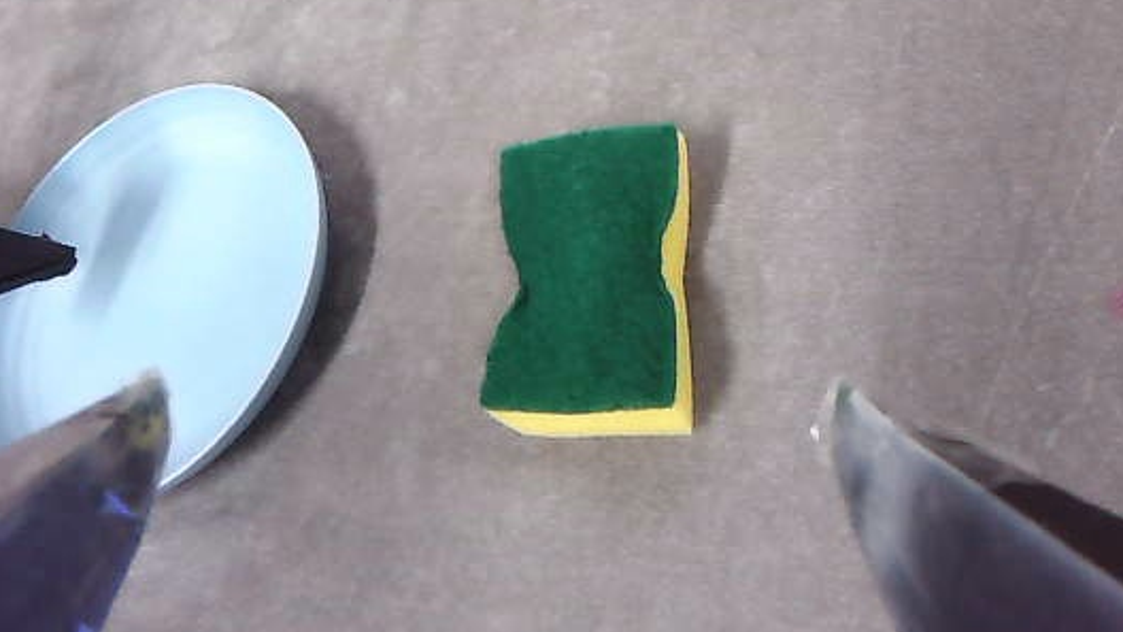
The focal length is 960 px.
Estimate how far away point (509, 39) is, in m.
0.413
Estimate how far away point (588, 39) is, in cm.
39.4
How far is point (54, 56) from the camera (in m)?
0.567
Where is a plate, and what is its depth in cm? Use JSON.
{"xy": [156, 286], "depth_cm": 43.8}
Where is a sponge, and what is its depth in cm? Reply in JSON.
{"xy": [592, 281], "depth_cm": 30.9}
